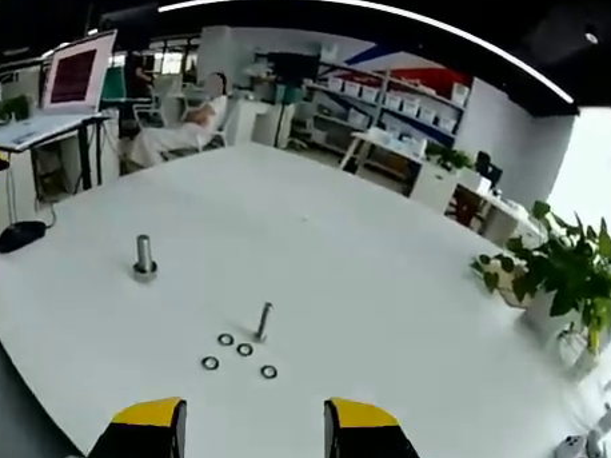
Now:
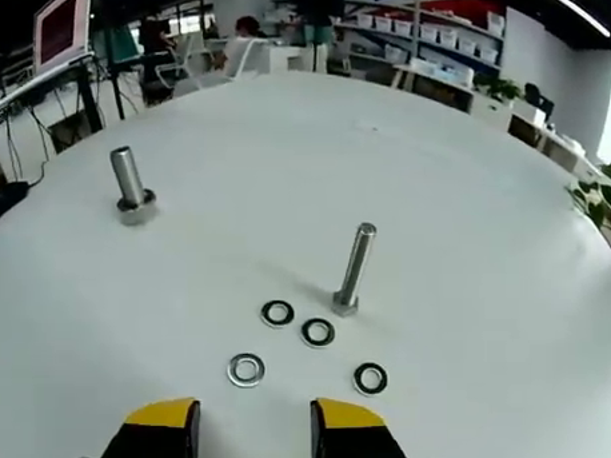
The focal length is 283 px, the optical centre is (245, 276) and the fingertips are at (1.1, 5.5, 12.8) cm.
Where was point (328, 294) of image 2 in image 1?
[251, 332]
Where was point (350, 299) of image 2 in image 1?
[261, 336]
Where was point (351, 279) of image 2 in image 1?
[261, 327]
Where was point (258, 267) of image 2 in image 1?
[217, 313]
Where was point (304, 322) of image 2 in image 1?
[238, 345]
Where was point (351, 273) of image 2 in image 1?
[261, 324]
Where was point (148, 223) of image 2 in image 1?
[151, 283]
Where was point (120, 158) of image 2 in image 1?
[143, 243]
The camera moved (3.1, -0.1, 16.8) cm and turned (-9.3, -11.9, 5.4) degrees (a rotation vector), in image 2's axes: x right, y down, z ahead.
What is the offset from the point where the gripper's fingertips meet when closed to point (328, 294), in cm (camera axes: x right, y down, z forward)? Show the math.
Match in image 1: (251, 332)
Lens distortion: too large to triangulate
Depth by eye ≈ 16.6 cm
Right of the camera = (x − centre x) × depth ÷ focal length = (328 − 245) × 16.6 ÷ 283 = 4.9 cm
Down from the camera = (y − centre y) × depth ÷ focal length = (294 − 276) × 16.6 ÷ 283 = 1.1 cm
Offset = (right, down, depth) − fingertips = (4.9, 1.1, 16.6) − (1.1, 5.5, 12.8) = (3.8, -4.4, 3.8) cm
Between the fingers? no
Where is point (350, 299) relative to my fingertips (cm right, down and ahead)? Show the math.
Match in image 1: (261, 336)
Lens distortion: too large to triangulate
Depth by eye ≈ 14.9 cm
Right of the camera ≈ 5.8 cm
Down from the camera ≈ 1.3 cm
Offset = (right, down, depth) − fingertips = (5.8, 1.3, 14.9) − (1.1, 5.5, 12.8) = (4.7, -4.2, 2.1) cm
Between the fingers? no
